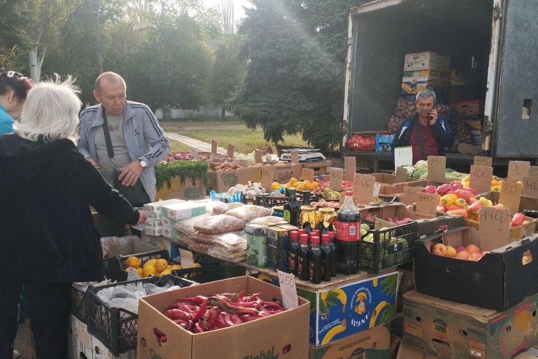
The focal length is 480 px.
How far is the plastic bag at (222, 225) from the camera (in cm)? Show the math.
Endpoints: (194, 228), (243, 221)
Physical size ≈ 36.0 cm
Size in the image = √((243 - 194)² + (228 - 221)²) = 49 px
Distance = focal length × physical size / size in the image = 480 × 36.0 / 49 = 352.7 cm
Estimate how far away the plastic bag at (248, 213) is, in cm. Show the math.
Endpoints: (225, 212), (272, 210)
Physical size ≈ 36.6 cm
Size in the image = √((272 - 225)² + (212 - 210)²) = 47 px
Distance = focal length × physical size / size in the image = 480 × 36.6 / 47 = 373.8 cm
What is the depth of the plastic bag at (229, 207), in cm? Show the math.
Endpoints: (212, 213), (243, 203)
Physical size ≈ 26.5 cm
Size in the image = √((243 - 212)² + (213 - 203)²) = 33 px
Distance = focal length × physical size / size in the image = 480 × 26.5 / 33 = 385.5 cm
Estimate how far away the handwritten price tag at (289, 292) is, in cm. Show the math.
Endpoints: (285, 272), (291, 309)
Physical size ≈ 19.8 cm
Size in the image = √((291 - 285)² + (309 - 272)²) = 37 px
Distance = focal length × physical size / size in the image = 480 × 19.8 / 37 = 256.9 cm
